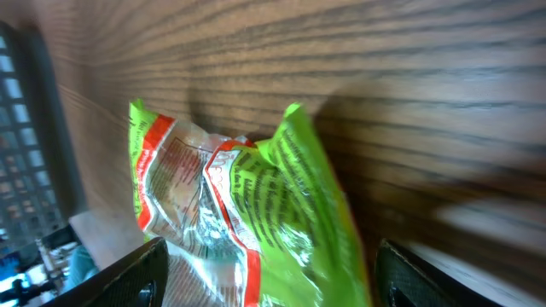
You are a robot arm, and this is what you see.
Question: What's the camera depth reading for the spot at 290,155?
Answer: I'd say 9.6 centimeters.

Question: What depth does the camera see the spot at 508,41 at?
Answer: Roughly 6.9 centimeters.

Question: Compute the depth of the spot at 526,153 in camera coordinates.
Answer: That's 7.2 centimeters.

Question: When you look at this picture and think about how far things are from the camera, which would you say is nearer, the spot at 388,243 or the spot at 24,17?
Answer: the spot at 388,243

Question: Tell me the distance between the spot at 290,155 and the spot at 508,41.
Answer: Just about 6.6 centimeters.

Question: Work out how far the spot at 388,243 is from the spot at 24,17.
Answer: Around 63.4 centimeters, point to point.

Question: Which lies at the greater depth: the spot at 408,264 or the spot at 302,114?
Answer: The spot at 302,114, it's more distant.

